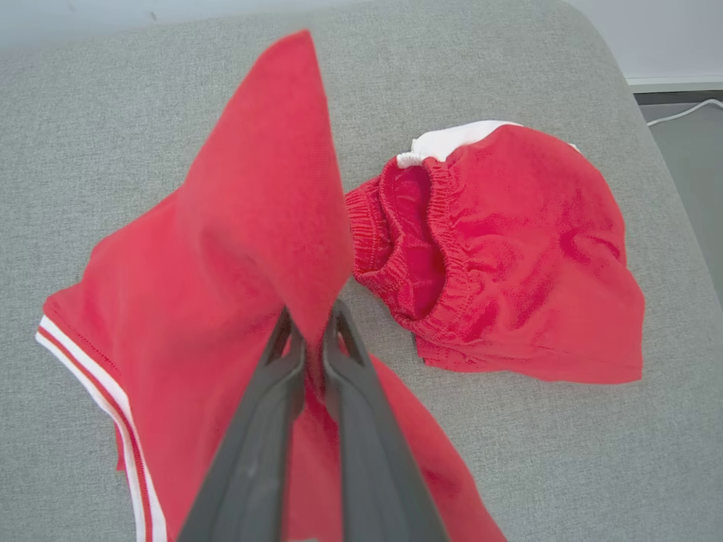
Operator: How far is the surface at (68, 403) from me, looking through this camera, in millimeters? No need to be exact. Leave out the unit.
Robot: 208
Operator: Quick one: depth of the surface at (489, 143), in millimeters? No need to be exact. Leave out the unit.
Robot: 241
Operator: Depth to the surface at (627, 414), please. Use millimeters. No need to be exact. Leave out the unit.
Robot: 251
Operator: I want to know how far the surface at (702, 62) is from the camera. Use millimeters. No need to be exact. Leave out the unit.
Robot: 656
